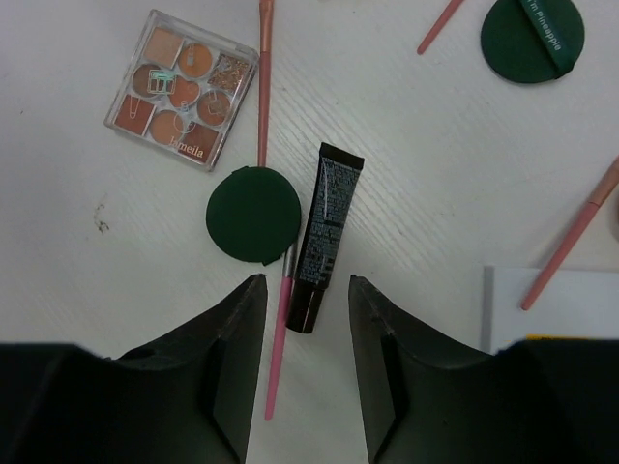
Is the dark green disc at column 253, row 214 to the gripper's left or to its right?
The dark green disc at column 253, row 214 is positioned to the gripper's left.
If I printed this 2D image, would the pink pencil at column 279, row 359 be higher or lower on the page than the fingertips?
The pink pencil at column 279, row 359 is lower in the 2D image.
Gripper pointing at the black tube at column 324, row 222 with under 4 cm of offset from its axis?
Yep
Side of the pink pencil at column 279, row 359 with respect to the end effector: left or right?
The lateral correction needed for the pink pencil at column 279, row 359 is to the left.
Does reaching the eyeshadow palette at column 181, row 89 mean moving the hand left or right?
With the gripper as reference, the eyeshadow palette at column 181, row 89 sits to the left.
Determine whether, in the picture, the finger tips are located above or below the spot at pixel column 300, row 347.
The finger tips appear above the spot at pixel column 300, row 347 in the picture.
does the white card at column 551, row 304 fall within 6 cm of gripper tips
Nope
